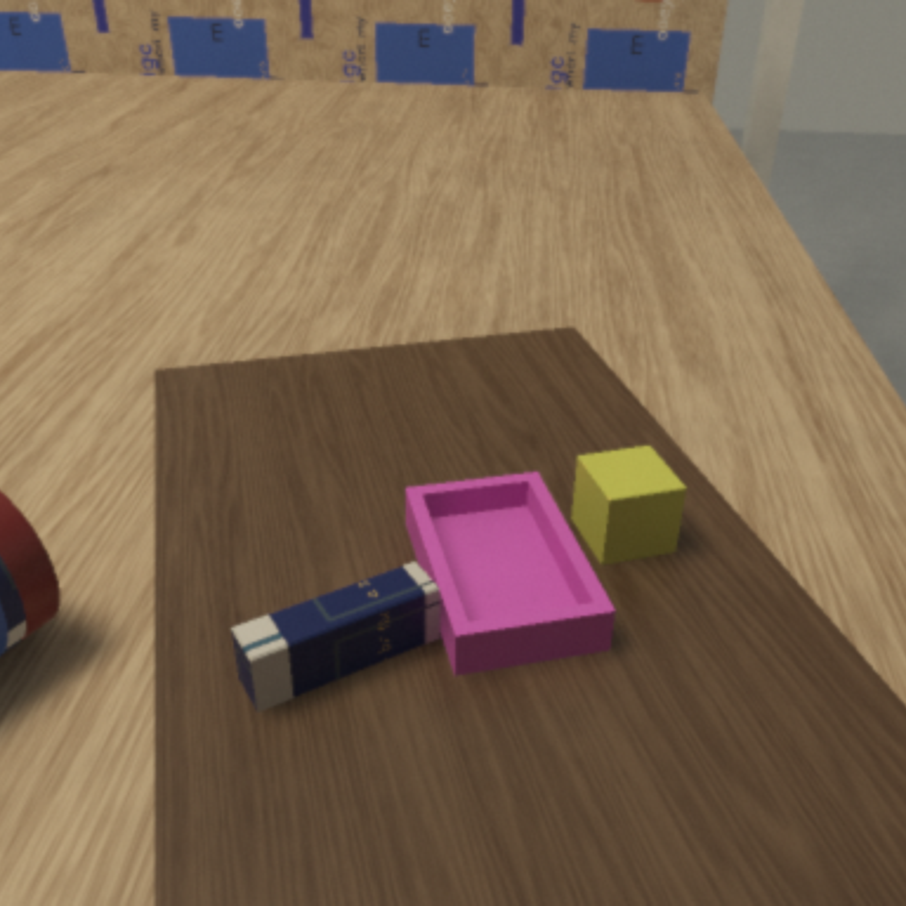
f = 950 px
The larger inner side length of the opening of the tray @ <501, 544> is 8.3 cm.
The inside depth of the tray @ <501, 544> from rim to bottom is 1.4 cm.
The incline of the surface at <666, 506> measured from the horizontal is 90°.
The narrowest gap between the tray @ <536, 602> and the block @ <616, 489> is 1.3 cm.
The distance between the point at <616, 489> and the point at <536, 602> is 5.9 cm.
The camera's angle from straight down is 58°.
